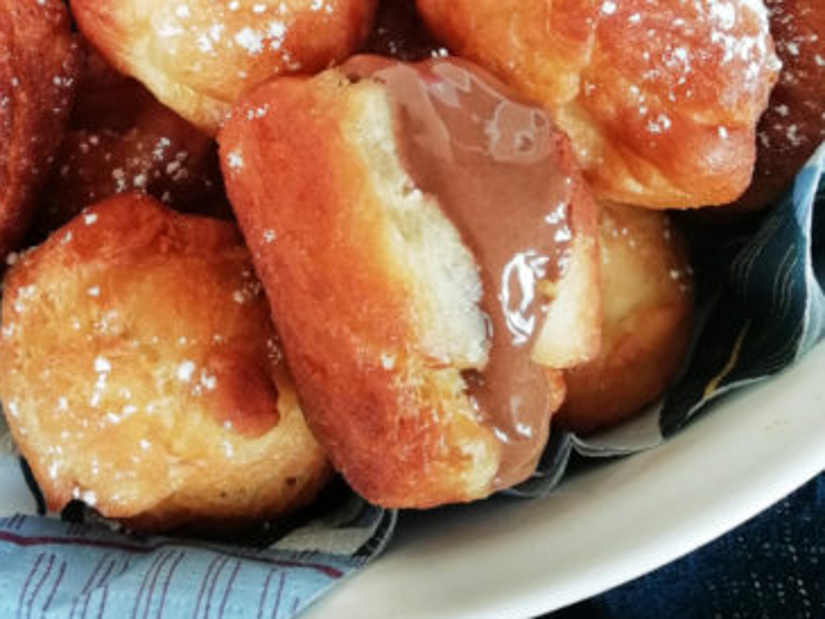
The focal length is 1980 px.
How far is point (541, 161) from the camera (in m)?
0.332
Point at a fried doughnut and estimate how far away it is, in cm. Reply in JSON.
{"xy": [419, 269], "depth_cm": 32.9}
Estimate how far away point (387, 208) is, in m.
0.331
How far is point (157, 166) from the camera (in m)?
0.396
